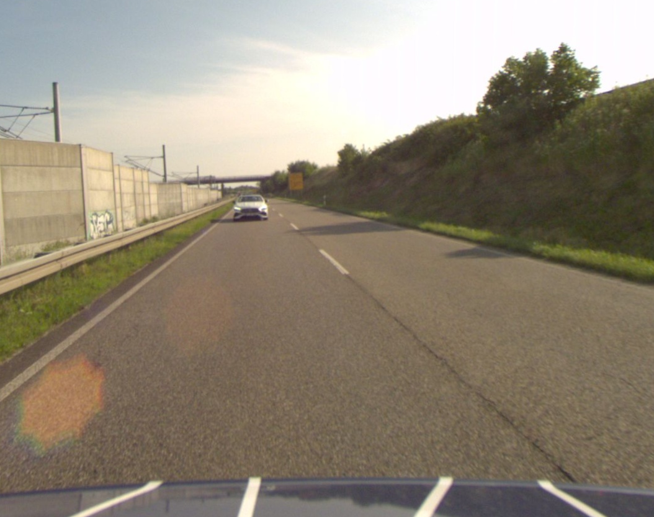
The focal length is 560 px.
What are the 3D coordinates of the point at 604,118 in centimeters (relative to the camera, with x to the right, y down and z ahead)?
(1015, -538, 2232)

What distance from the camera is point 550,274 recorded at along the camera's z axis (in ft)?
34.2

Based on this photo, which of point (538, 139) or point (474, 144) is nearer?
point (538, 139)

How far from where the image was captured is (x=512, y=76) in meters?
29.2

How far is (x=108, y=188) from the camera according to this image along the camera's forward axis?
2732 centimetres

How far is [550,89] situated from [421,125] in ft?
66.5

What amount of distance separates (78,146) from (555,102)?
2253 centimetres

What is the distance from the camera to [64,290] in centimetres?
872

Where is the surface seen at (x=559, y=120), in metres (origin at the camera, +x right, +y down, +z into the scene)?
(10.41, -6.42, 27.02)

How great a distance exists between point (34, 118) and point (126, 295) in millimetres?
22244

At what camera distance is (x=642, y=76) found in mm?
22986

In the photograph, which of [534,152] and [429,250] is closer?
[429,250]

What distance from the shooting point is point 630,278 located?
9.37 m

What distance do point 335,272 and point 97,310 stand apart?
4822 mm

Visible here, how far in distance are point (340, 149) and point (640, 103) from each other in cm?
5572

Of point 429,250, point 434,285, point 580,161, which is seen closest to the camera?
point 434,285

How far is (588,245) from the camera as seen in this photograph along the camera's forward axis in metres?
15.2

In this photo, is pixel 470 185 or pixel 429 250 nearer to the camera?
pixel 429 250

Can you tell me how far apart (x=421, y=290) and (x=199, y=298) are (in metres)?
3.52

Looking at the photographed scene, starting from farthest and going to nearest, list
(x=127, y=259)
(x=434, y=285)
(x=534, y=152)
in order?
(x=534, y=152)
(x=127, y=259)
(x=434, y=285)

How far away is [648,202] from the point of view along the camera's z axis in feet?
49.9

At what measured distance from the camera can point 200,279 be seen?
10.9m

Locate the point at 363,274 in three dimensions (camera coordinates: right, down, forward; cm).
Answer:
(59, 27, 1101)
